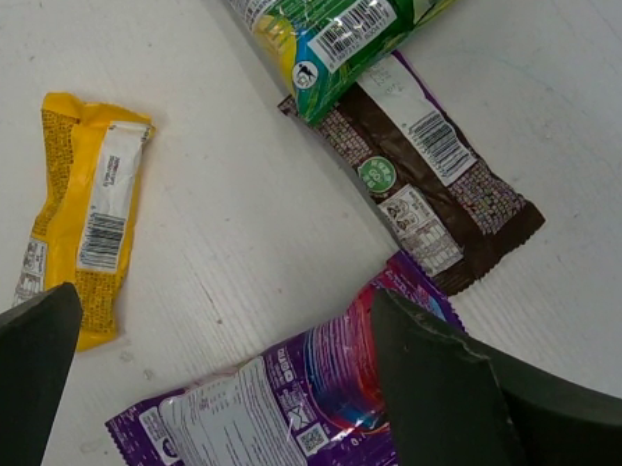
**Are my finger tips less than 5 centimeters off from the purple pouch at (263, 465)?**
No

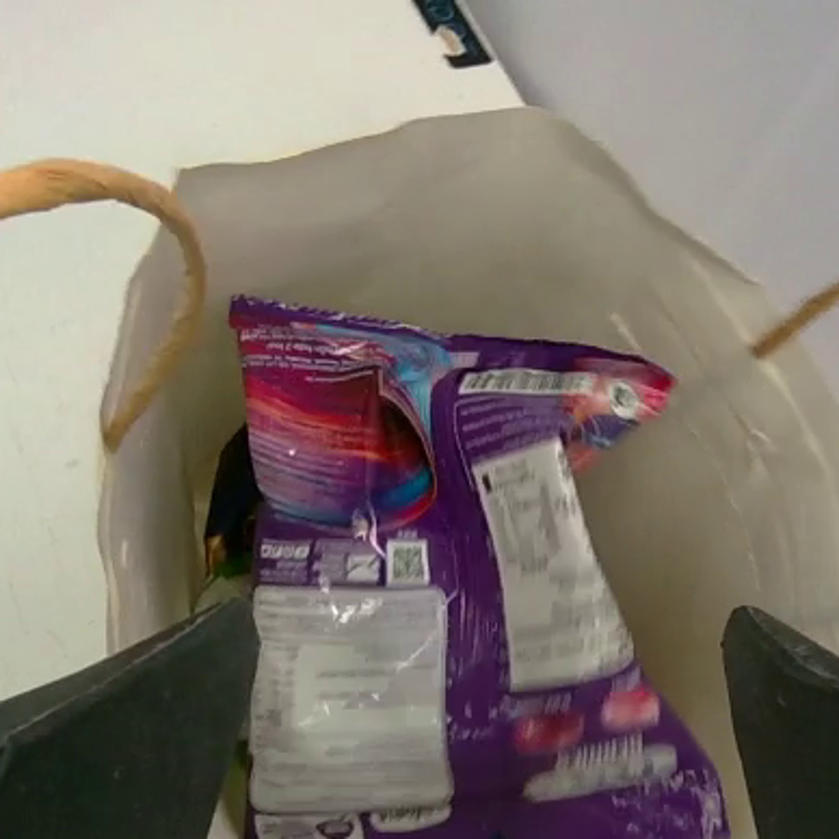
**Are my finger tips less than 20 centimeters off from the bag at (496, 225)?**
Yes

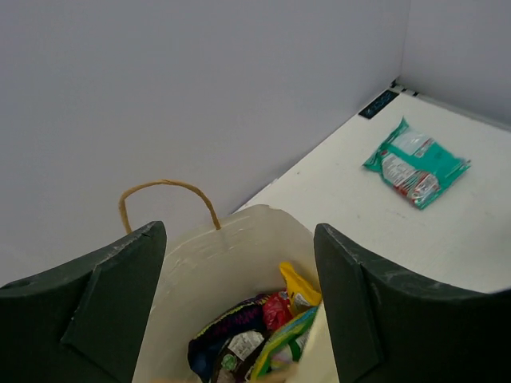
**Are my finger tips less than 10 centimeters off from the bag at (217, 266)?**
No

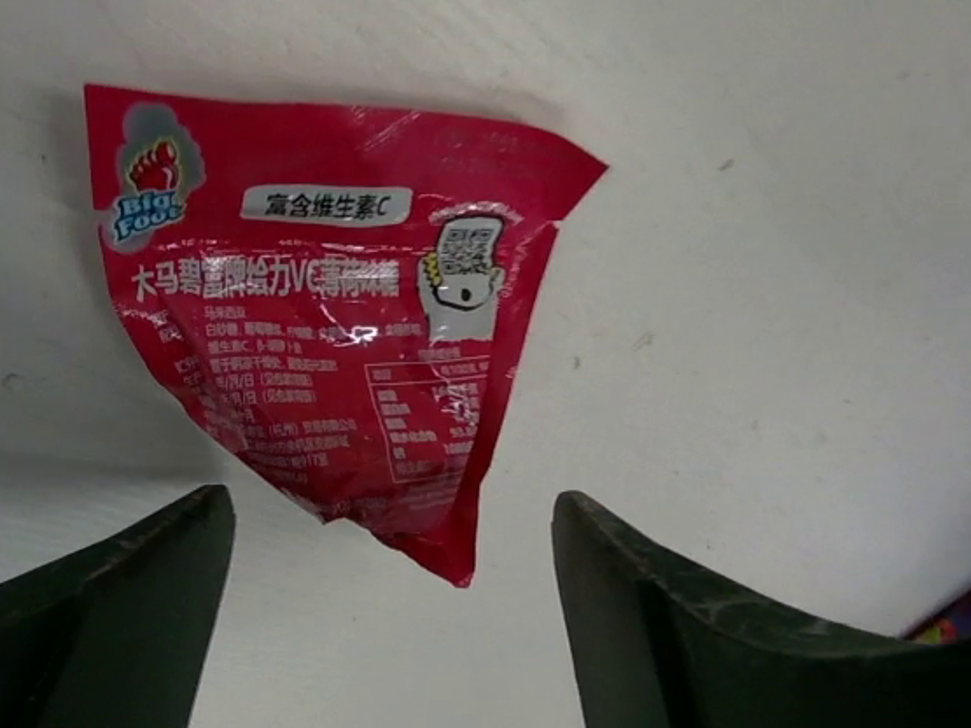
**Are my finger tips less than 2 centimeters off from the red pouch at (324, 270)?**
No

